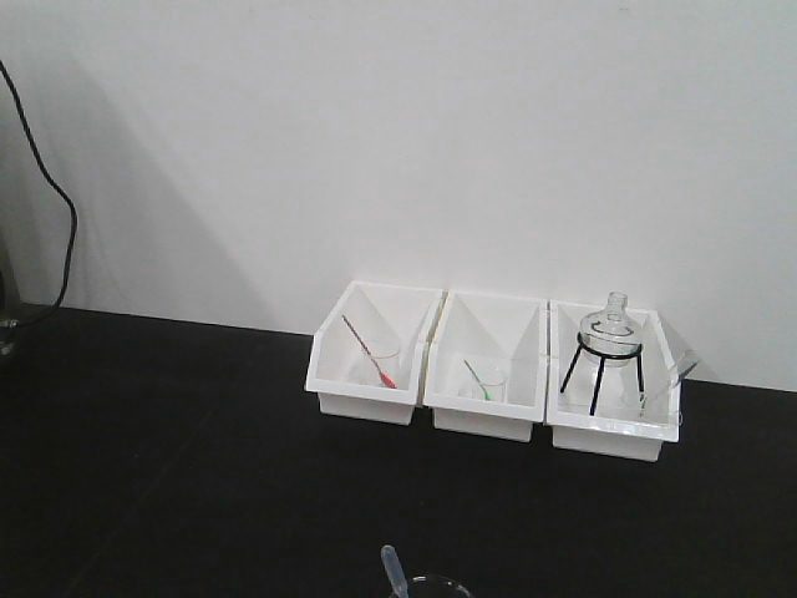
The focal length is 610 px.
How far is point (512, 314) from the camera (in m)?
0.958
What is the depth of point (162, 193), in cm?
103.7
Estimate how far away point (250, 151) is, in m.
0.961
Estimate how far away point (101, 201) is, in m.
1.066
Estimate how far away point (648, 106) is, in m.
0.814
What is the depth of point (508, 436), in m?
0.814
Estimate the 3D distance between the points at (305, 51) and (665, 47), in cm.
48.7
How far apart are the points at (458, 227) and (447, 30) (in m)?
0.277
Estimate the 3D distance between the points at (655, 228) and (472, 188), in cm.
26.9
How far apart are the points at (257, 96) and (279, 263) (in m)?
0.268
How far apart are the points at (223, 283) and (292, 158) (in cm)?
26.5
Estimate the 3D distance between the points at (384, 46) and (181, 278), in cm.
53.7
